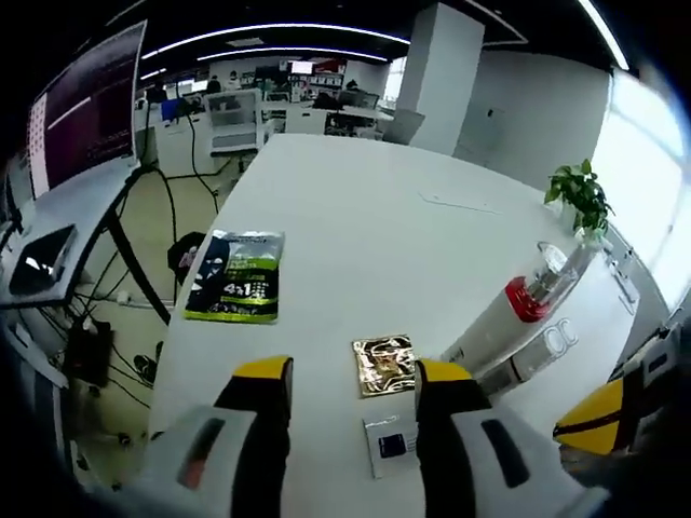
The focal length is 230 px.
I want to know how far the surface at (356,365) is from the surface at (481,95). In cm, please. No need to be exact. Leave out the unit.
404
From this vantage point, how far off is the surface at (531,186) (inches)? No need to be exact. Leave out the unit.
79
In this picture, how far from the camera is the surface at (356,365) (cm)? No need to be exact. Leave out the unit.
21
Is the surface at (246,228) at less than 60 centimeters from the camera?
Yes
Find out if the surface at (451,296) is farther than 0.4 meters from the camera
No
